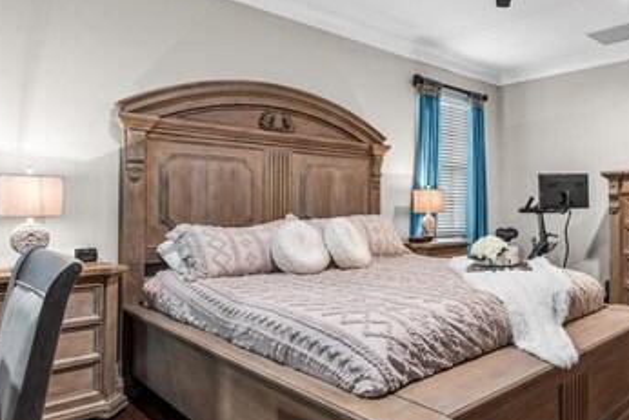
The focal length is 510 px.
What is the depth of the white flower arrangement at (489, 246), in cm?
283.6
